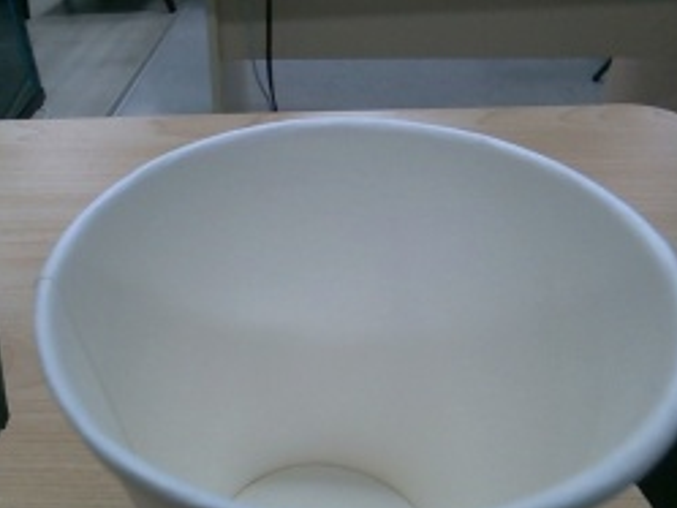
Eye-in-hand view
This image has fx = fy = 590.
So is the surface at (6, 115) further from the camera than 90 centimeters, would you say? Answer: yes
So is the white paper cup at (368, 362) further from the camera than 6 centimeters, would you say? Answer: yes
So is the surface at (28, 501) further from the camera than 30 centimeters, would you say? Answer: no
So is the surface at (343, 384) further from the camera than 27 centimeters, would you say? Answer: no
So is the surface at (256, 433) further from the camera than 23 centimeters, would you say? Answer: no
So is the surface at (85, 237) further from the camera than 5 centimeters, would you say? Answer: yes
